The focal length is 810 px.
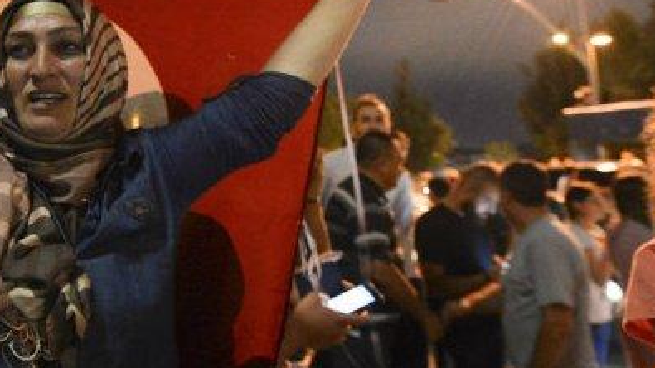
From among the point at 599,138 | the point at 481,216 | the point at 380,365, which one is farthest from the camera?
the point at 599,138

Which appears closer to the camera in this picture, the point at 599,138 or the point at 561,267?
the point at 561,267

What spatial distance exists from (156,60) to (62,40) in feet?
2.40

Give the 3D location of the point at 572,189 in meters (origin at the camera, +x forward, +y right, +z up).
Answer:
(7.77, 2.07, -0.01)

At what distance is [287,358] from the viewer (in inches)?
111

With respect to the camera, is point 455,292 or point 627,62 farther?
point 627,62

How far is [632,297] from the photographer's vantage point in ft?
7.45

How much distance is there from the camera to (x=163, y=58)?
256 cm

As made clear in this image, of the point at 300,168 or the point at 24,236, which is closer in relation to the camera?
the point at 24,236

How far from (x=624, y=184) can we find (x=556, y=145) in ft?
198

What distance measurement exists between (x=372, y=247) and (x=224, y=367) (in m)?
2.68

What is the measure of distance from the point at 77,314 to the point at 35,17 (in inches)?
27.7

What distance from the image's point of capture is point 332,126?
41.9m

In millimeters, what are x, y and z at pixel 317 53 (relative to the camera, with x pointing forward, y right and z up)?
(2284, -33, 366)

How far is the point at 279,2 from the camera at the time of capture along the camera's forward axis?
268cm

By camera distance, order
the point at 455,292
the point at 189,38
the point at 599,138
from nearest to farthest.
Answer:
the point at 189,38
the point at 455,292
the point at 599,138

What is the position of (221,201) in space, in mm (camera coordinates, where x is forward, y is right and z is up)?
(2557, -338, -55)

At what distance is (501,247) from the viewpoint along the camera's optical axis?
1014 cm

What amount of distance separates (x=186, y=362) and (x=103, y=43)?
1.04m

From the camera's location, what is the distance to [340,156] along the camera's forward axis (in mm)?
6145

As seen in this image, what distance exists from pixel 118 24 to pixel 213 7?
33 centimetres

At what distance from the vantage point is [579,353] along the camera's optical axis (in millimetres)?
5075

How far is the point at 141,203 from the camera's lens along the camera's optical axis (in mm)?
1879
